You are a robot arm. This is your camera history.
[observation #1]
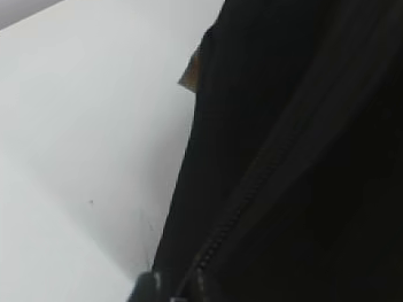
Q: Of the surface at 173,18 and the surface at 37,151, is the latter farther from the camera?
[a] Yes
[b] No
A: [b] No
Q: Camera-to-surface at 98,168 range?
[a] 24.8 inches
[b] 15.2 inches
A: [b] 15.2 inches
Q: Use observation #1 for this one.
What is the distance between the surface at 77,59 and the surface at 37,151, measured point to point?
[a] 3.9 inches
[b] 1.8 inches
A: [a] 3.9 inches
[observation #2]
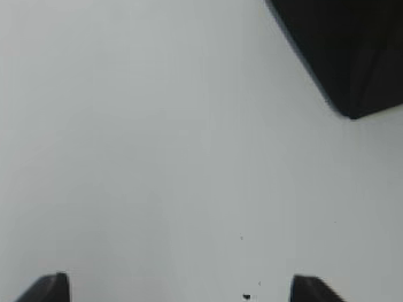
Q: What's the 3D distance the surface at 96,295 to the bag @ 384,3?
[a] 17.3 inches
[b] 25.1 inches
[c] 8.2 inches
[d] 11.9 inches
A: [c] 8.2 inches
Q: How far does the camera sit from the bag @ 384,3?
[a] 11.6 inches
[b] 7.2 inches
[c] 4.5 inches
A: [a] 11.6 inches
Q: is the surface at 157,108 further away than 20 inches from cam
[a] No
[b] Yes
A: [a] No
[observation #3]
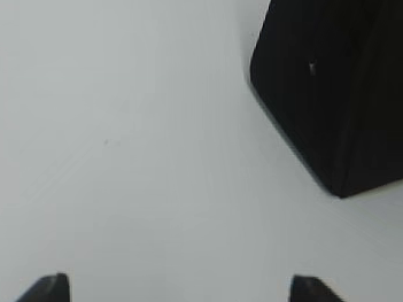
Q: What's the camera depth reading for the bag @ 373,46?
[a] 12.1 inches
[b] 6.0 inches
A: [a] 12.1 inches
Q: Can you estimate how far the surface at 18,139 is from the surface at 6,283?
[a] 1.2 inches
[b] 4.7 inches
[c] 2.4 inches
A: [b] 4.7 inches
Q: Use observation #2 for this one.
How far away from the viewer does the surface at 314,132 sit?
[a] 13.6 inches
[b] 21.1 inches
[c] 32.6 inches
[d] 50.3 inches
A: [a] 13.6 inches
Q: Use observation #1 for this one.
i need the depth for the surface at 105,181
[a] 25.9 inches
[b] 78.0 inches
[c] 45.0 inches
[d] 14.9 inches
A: [d] 14.9 inches
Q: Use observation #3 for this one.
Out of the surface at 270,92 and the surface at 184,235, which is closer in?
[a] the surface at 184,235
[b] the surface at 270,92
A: [a] the surface at 184,235
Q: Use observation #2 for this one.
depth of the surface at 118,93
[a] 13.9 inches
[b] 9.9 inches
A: [a] 13.9 inches
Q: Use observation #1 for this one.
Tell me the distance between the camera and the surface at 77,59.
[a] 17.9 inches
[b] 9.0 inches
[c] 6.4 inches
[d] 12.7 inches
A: [a] 17.9 inches
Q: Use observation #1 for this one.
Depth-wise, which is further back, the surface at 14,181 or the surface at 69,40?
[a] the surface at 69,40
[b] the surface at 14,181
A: [a] the surface at 69,40
